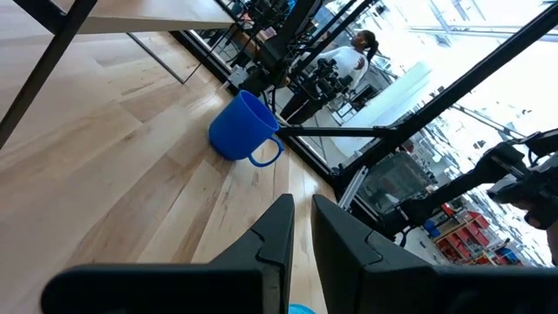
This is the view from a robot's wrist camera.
What depth would a depth sensor at the camera report for point (250, 184)? -> 48.3 cm
What's the distance from my viewpoint to point (447, 76)? -> 400.2 cm
Is point (405, 277) nearer the camera than point (409, 87) is? -> yes
Judging by depth only, is point (44, 273) nearer to the viewer than point (434, 13)? -> yes
How far back from the lens is point (374, 221)? -> 90.8 cm
